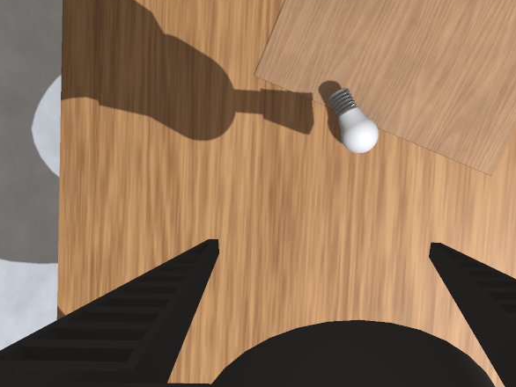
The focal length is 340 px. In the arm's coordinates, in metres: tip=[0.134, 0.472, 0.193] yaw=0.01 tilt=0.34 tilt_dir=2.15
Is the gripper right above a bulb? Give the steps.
Bulb: at (353, 123)
Spot straight below the gripper: (344, 216)
Error right in the image ≈ 0.007 m
Error up in the image ≈ 0.070 m
Image right, in the arm's axes = (cos(yaw), sin(yaw)) = (cos(0.01), sin(0.01)) = (1.000, 0.010)
Image up, in the arm's axes = (-sin(yaw), cos(yaw)) = (-0.010, 1.000)
Move = error right * image right + error up * image up = 0.007 * (1.000, 0.010) + 0.070 * (-0.010, 1.000) = (0.006, 0.070) m
New position = tip + move = (0.134, 0.472) + (0.006, 0.070) = (0.140, 0.542) m
Distance to move = sqrt(0.006^2 + 0.070^2) = 0.070 m
Lined up (within 0.02 m)? 0.070 >= 0.02, so no
